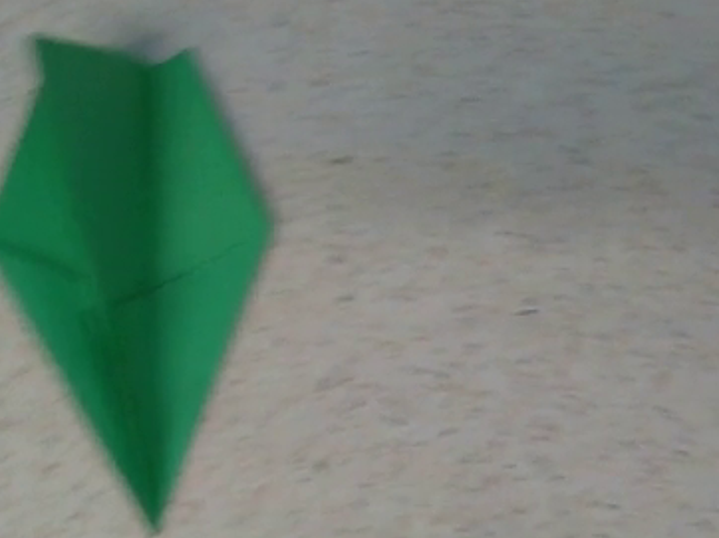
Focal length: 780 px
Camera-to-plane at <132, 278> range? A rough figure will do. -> approx. 323 mm
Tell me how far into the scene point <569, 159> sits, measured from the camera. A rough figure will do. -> approx. 326 mm
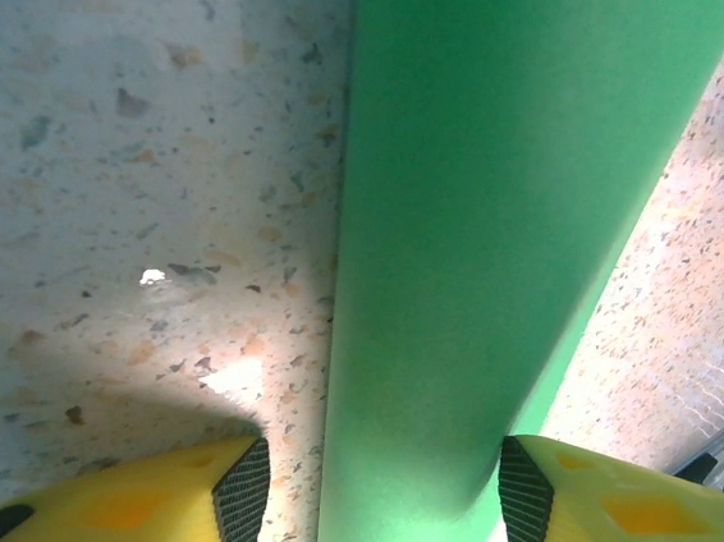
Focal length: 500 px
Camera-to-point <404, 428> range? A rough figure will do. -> approx. 87 mm
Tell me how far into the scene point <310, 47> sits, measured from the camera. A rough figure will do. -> approx. 58 mm
